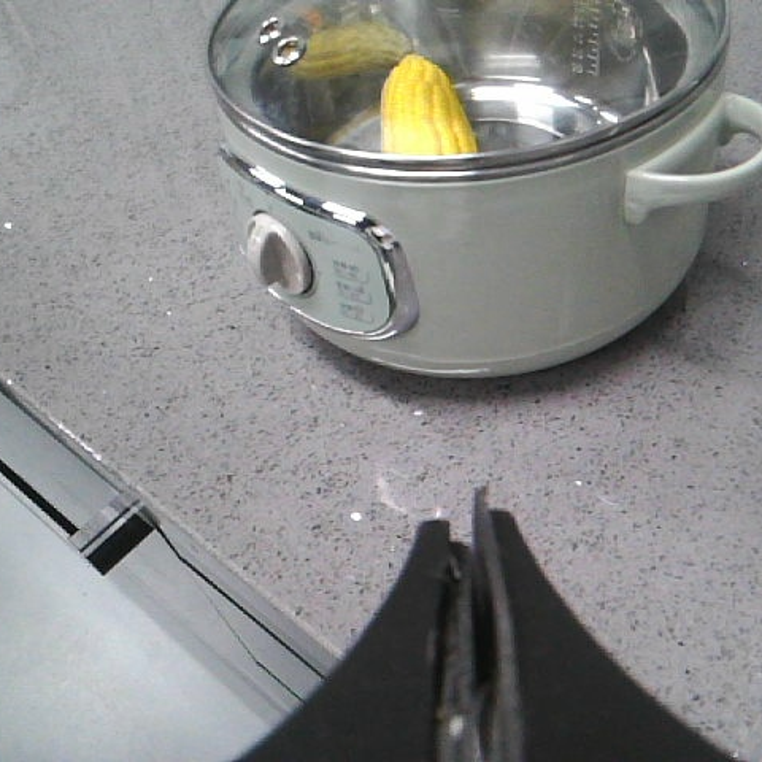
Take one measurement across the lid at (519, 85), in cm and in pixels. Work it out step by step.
Actual span ≈ 20.6 cm
Edges: (216, 85), (699, 85)
Span in pixels = 699 - 216 = 483 px
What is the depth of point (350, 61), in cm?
44.2
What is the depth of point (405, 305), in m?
0.331
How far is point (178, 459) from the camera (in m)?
0.385
